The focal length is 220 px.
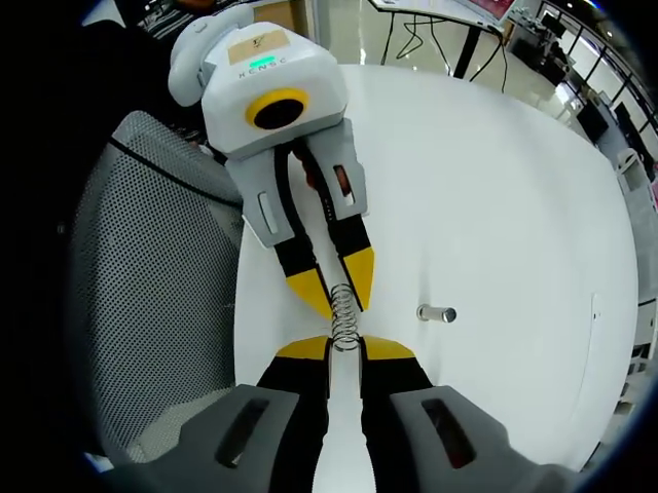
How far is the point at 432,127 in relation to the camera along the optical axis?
26.1 centimetres

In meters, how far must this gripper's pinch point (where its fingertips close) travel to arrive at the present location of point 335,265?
0.097

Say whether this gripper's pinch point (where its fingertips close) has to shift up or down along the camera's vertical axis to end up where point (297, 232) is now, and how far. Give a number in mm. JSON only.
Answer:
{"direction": "up", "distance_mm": 69}

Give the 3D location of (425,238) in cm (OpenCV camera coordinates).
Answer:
(9.2, -0.6, 21.7)

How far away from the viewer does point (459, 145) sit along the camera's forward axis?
25.2 cm

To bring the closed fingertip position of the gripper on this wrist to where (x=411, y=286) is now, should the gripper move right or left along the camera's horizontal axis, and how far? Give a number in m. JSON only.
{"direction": "right", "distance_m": 0.070}

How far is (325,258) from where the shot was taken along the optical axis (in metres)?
0.216

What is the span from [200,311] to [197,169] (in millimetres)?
149

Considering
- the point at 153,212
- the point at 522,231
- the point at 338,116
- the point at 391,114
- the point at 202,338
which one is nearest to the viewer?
the point at 338,116

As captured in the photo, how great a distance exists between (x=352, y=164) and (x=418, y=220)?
0.125 m

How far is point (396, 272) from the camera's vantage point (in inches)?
8.21

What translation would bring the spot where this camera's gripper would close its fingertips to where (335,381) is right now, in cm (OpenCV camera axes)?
(-0.5, 7.0, 5.5)

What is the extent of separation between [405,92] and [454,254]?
10.75 inches

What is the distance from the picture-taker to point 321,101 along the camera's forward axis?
0.261 ft

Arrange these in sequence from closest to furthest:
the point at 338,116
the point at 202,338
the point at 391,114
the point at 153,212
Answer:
the point at 338,116
the point at 153,212
the point at 202,338
the point at 391,114

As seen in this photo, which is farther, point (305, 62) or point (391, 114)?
point (391, 114)

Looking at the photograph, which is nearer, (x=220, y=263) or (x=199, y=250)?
(x=199, y=250)

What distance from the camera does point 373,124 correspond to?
0.263 meters

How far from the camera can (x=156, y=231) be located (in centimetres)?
14.8

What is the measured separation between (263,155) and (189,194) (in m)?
0.124

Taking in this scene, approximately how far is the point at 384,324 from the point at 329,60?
0.204 m

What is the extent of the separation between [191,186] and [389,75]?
36.9 cm

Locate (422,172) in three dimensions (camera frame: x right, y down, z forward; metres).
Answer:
(0.103, -0.088, 0.240)

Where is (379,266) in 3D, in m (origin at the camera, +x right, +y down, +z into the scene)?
(0.042, 0.022, 0.211)

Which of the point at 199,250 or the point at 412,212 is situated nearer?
the point at 199,250

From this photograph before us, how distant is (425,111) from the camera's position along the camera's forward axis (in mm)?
271

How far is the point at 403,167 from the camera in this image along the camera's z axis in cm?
24.2
